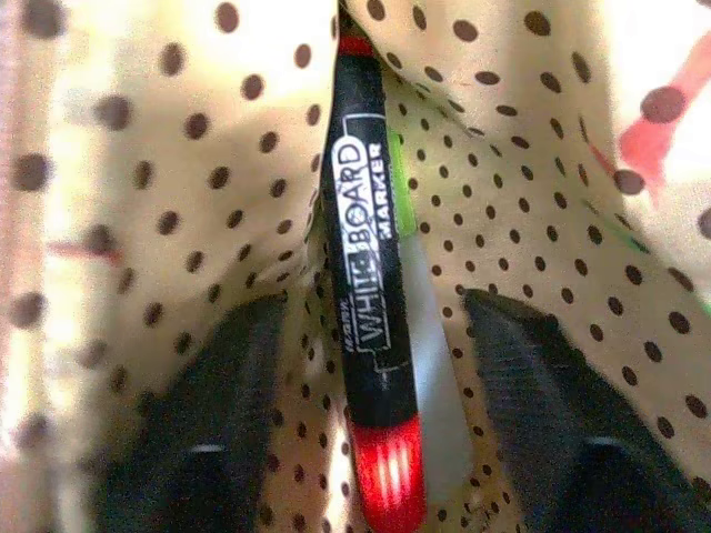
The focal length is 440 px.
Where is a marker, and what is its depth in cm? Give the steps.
Location: (357, 178)
Edge pixels: (333, 289), (401, 282)
Size in the image = sqrt((401 - 333)^2 + (289 - 282)^2) = 68 px
True size ≈ 1.8 cm
Depth = focal length * true size / size in the image = 440 * 1.8 / 68 = 11.6 cm
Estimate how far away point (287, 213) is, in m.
0.097
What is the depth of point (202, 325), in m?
0.083
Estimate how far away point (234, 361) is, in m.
0.072
